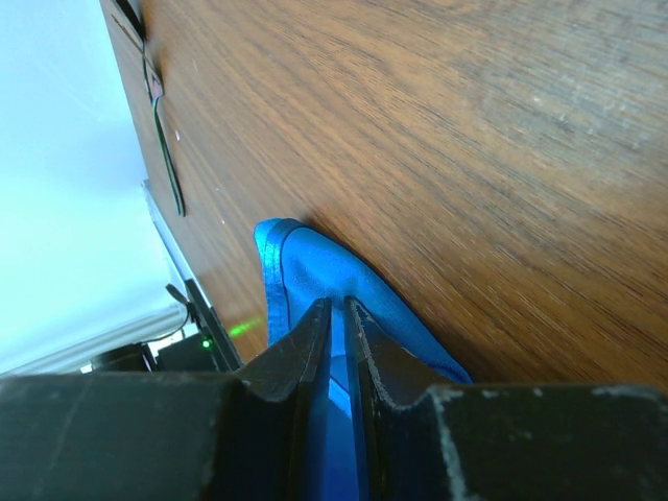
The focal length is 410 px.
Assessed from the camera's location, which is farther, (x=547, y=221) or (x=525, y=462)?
(x=547, y=221)

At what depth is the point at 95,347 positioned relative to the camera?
759 millimetres

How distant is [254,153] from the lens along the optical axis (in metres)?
0.192

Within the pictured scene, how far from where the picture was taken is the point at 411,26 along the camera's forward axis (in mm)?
87

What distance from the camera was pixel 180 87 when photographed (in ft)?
0.864

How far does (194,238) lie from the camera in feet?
1.351

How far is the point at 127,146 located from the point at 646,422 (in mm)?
639

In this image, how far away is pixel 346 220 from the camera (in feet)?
0.461

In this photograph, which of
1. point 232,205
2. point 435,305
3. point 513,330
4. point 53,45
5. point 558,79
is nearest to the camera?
point 558,79

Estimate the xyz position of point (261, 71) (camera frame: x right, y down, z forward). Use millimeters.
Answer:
(-31, -71, 155)

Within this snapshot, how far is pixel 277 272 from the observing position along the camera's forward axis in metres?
0.165

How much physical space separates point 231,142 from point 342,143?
11.0cm

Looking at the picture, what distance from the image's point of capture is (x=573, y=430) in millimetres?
31

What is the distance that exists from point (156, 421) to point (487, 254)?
0.077 m

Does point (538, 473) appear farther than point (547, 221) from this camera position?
No

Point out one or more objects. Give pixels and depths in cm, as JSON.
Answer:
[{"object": "napkin", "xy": [297, 266], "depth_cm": 15.7}]

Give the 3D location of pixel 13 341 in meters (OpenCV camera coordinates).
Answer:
(-0.549, 0.141, 0.675)

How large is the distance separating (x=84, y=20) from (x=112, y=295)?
453 millimetres
